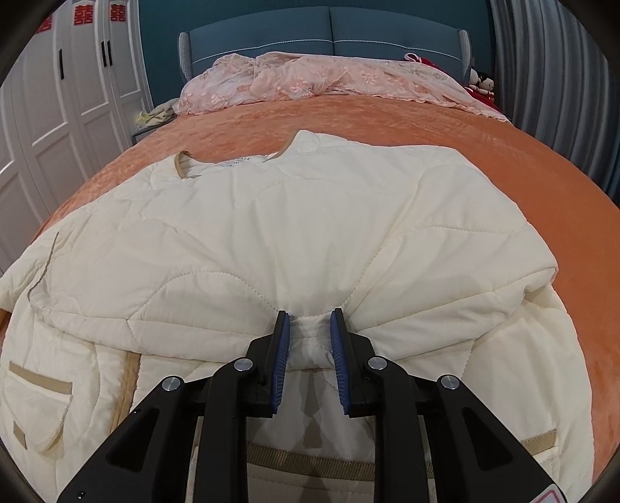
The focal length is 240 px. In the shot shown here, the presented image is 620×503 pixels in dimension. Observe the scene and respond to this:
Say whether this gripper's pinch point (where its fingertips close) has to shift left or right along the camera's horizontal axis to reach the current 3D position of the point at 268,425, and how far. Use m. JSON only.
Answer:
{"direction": "left", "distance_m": 0.018}

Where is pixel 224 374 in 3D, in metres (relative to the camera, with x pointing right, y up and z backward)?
(-0.027, -0.036, -0.065)

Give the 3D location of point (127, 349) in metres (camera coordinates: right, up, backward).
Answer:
(-0.101, -0.049, -0.096)

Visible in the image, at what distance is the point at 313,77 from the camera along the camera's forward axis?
2.626 feet

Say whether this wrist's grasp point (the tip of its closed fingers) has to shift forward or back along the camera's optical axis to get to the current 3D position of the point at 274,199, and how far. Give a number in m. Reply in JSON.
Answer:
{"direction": "forward", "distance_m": 0.025}

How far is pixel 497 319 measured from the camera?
8.7cm

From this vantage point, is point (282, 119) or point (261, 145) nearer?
point (261, 145)

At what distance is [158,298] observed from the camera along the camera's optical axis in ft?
0.367

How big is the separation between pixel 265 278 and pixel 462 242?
0.106m

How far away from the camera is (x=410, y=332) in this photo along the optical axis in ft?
0.310

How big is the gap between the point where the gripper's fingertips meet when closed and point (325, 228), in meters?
0.055

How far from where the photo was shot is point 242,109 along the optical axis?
73.5cm

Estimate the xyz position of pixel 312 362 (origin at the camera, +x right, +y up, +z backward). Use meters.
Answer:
(0.000, -0.044, -0.097)

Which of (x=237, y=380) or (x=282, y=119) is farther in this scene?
(x=282, y=119)

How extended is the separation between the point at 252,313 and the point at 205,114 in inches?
40.49

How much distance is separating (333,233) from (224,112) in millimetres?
917

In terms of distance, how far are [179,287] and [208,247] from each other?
0.031m

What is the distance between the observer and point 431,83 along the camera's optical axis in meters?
0.803

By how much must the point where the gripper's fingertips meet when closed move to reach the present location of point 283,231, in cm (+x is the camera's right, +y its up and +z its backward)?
(-1.7, 5.3, -0.7)

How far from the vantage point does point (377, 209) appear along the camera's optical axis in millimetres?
136

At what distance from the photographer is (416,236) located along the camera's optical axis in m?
0.118

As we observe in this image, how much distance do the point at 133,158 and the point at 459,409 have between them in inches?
29.08

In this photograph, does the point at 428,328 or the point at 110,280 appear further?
the point at 110,280

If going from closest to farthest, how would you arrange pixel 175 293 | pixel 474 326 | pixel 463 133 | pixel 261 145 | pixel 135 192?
1. pixel 474 326
2. pixel 175 293
3. pixel 135 192
4. pixel 261 145
5. pixel 463 133

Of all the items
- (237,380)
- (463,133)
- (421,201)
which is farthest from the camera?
(463,133)

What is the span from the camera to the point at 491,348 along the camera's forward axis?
8.3 centimetres
